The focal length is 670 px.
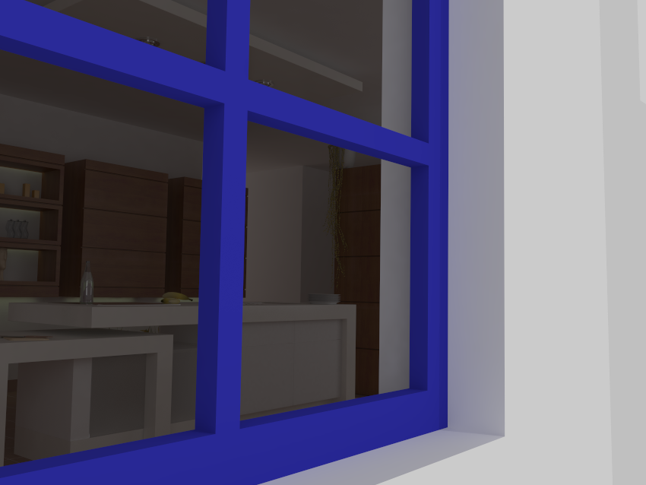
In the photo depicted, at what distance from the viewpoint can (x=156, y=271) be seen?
638cm

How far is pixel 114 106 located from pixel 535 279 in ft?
18.2

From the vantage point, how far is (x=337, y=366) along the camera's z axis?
15.6ft

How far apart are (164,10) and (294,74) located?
1.22m

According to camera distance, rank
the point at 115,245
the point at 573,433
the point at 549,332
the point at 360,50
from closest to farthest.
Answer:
the point at 549,332
the point at 573,433
the point at 360,50
the point at 115,245

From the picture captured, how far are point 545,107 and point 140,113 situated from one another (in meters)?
5.62

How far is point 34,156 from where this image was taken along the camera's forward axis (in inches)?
215

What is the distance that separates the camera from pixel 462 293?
3.12 feet

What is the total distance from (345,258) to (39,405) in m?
3.17

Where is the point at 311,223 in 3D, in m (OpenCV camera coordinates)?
(-0.14, -0.25, 8.81)

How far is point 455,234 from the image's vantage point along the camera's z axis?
963 mm

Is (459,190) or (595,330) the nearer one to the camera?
(459,190)

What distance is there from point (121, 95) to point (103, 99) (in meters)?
0.23

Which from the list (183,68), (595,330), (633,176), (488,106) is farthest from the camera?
(633,176)

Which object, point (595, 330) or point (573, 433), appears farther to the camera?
point (595, 330)

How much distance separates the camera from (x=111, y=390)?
134 inches

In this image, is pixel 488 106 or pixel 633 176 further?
pixel 633 176

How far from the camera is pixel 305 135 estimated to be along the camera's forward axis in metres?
0.76

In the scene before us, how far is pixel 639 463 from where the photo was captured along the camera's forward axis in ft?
4.63

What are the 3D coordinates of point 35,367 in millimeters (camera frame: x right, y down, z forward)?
(-1496, 650, 3474)

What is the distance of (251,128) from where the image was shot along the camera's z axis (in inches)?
265

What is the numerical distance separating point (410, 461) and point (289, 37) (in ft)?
12.7

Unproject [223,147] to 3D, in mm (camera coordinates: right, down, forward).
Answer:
(-94, -89, 630)
